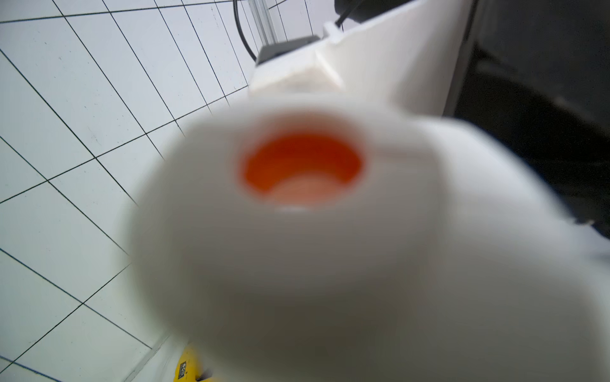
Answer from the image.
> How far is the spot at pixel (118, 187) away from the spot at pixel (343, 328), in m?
0.443 m
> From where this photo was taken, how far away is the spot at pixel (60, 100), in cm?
28.8 cm
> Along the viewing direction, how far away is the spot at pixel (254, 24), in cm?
54.4 cm
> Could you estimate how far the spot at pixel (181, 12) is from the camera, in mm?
409 mm
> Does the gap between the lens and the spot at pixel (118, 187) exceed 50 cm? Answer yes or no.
No
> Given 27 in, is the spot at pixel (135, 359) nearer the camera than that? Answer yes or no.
Yes
